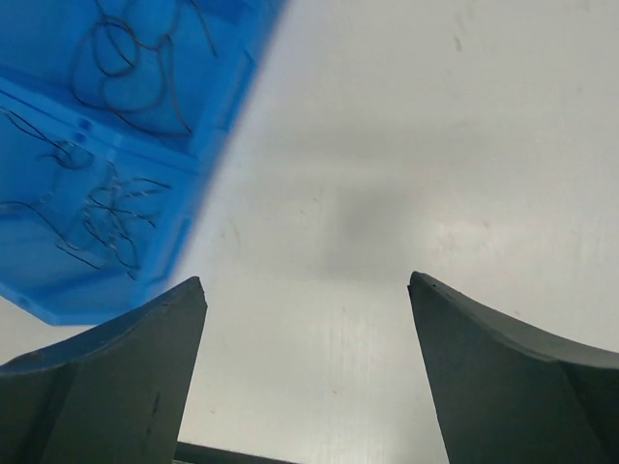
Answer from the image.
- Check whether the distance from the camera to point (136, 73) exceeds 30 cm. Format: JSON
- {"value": true}
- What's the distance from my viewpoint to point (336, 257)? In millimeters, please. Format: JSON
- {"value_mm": 361}
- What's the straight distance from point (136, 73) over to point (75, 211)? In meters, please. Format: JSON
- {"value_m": 0.160}
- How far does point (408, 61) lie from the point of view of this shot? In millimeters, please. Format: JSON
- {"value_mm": 334}
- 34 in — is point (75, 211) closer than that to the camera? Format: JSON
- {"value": true}
